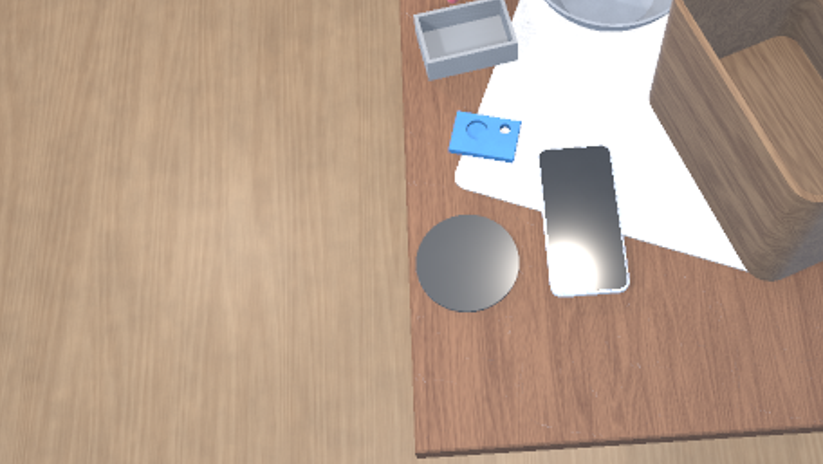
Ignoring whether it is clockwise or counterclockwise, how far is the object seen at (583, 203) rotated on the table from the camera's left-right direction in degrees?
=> 87
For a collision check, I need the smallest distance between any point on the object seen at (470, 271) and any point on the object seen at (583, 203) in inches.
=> 1.0
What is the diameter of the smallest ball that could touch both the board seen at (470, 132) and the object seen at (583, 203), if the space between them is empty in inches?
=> 0.9
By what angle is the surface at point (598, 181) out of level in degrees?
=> 0
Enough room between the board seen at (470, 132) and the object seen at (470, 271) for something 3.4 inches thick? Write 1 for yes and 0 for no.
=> 0
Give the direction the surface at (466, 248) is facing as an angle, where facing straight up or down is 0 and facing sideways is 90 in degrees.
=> 0
